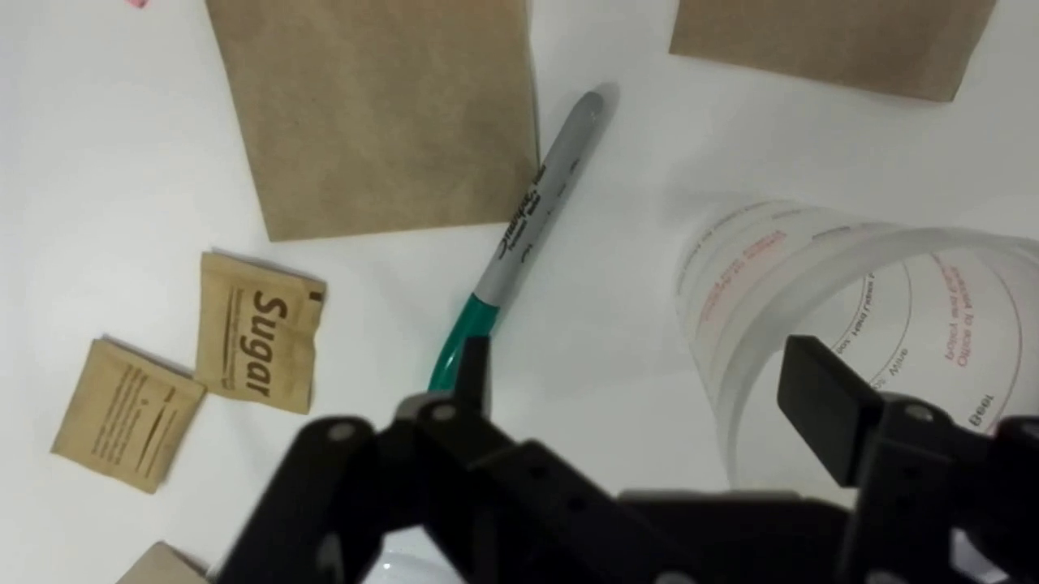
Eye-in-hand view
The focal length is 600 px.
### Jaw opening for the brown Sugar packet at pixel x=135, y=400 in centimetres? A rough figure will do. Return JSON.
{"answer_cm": 5}

